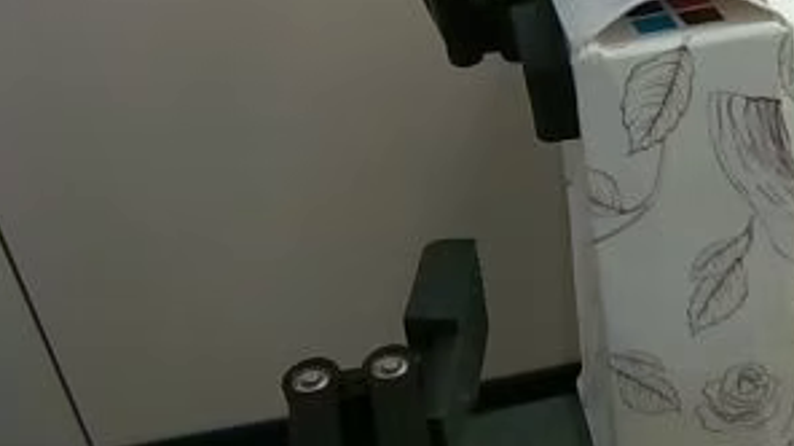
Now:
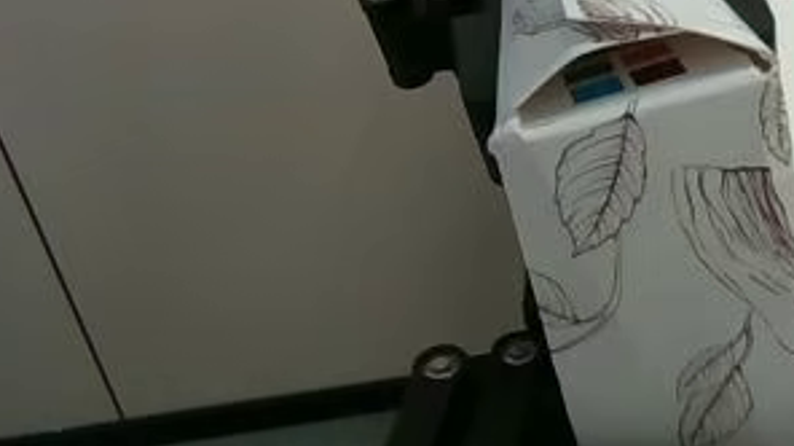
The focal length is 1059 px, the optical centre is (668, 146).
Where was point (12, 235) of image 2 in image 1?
out of view
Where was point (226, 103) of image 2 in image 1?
[201, 133]
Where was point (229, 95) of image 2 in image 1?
[204, 125]
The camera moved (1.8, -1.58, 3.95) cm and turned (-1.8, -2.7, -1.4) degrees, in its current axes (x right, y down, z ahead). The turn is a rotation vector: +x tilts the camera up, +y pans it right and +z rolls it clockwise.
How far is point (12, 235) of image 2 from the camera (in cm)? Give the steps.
Match in image 1: out of view, so can't triangulate
Estimated depth ≈ 109.6 cm
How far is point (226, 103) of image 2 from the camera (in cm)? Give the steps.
Match in image 1: (201, 133)
Lens distortion: small
Corrected for the turn = (201, 133) rotated by (1.8, 2.7, 1.4) degrees = (260, 90)
Shift in x = 260 − 226 = 34 px
Pixels from centre = 260 − 668 = -408 px
Depth = (focal length × move right − pixels from centre × move ahead) ÷ shift = (1059 × 1.8 − (-408) × 3.95) ÷ 34 = (1906.2 − (-1611.6)) ÷ 34 = 3517.8 ÷ 34 = 103.5 cm
